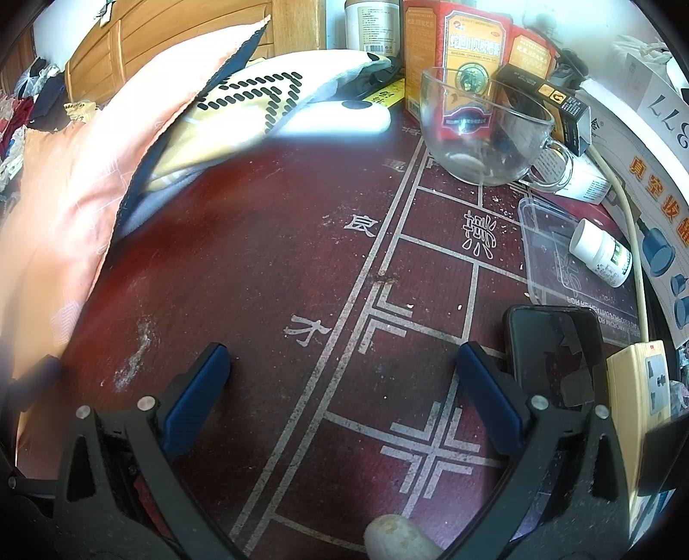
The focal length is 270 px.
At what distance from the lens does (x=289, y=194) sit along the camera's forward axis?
0.141m

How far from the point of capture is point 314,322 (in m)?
0.092

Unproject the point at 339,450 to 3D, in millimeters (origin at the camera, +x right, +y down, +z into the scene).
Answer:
(0, 53, 68)

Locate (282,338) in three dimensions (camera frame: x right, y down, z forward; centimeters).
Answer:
(-2.1, 2.2, 9.1)

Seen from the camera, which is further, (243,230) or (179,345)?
(243,230)

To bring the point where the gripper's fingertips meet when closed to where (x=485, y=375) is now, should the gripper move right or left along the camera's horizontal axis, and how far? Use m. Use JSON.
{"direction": "right", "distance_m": 0.042}

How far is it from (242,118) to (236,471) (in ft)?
0.662

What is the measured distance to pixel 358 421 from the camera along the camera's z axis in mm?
72

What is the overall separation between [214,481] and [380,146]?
0.199 meters

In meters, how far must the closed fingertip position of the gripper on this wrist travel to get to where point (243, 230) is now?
0.080

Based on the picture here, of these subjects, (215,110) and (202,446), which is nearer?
(202,446)

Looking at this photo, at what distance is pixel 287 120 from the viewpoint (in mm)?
160

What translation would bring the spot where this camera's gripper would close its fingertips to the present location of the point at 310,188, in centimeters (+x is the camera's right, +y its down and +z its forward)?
(-1.8, -8.6, 1.4)

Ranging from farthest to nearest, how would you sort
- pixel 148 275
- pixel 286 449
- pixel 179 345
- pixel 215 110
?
1. pixel 215 110
2. pixel 148 275
3. pixel 179 345
4. pixel 286 449

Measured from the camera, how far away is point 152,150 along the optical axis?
0.136 metres

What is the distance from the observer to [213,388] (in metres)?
0.077

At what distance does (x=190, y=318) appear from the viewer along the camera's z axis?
0.105 m

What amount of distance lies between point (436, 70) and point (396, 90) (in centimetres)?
9.1

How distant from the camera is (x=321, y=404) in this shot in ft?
0.250

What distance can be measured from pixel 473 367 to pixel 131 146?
0.224 m

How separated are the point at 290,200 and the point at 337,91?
10.7cm

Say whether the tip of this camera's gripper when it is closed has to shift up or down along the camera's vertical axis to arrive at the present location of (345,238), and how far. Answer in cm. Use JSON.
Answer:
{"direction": "up", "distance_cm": 5.3}

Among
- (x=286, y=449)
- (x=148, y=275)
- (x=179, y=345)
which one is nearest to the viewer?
(x=286, y=449)

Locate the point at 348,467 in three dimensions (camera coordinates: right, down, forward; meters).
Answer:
(0.002, 0.058, 0.065)

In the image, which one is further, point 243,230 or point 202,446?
point 243,230

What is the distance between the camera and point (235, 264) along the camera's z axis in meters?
0.119

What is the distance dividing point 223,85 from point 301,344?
0.189 metres
